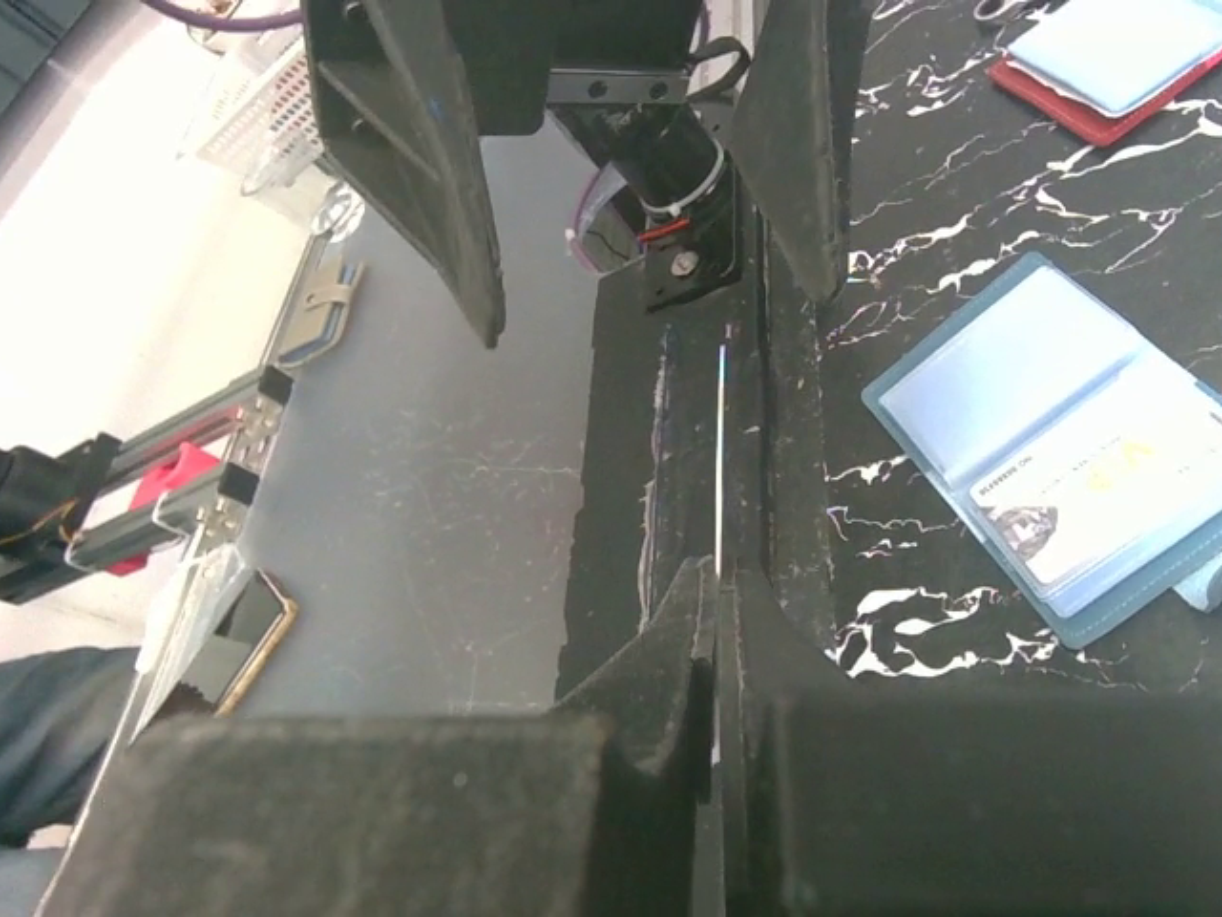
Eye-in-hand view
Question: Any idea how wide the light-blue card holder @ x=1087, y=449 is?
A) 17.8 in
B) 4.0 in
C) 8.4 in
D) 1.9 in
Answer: B)

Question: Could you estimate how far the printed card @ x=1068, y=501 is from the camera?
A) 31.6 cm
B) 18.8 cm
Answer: A)

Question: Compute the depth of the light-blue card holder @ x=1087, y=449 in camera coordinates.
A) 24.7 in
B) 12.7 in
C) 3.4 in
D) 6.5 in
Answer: B)

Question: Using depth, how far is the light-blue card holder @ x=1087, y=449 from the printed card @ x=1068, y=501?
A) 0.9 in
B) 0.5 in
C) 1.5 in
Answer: A)

